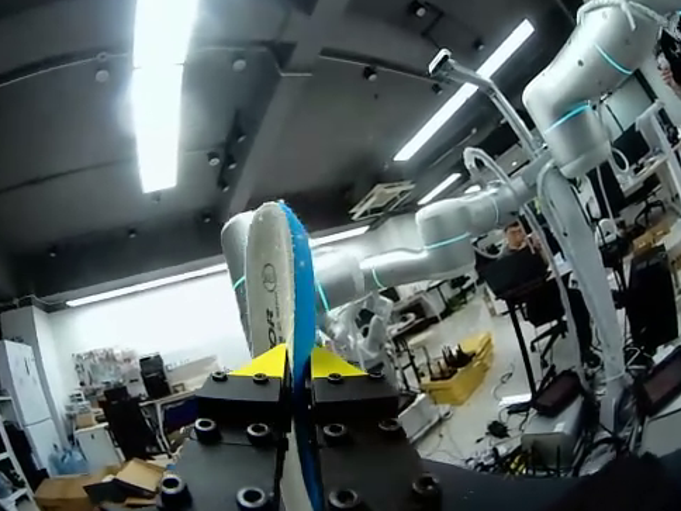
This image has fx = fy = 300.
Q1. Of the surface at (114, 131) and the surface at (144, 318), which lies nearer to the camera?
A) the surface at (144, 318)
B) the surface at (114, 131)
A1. B) the surface at (114, 131)

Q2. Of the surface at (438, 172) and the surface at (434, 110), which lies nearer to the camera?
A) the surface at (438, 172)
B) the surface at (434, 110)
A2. B) the surface at (434, 110)

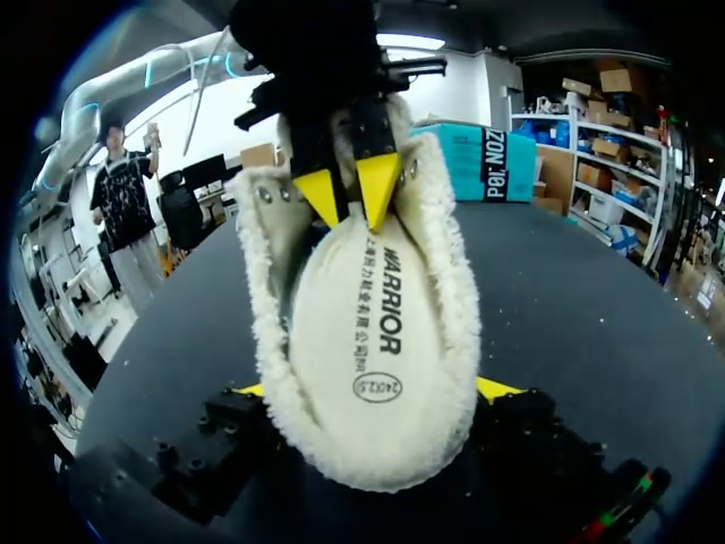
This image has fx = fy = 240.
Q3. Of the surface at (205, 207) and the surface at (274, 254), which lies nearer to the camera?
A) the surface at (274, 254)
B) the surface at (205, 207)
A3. A) the surface at (274, 254)

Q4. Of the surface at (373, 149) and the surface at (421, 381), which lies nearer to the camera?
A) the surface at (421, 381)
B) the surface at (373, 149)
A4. A) the surface at (421, 381)

